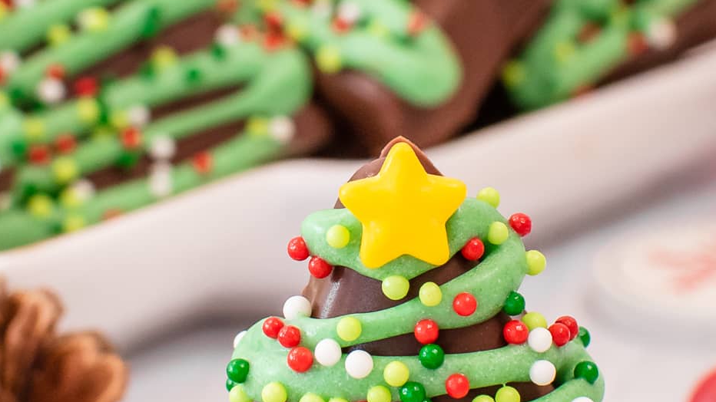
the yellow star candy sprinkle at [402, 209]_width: 0.012 meters
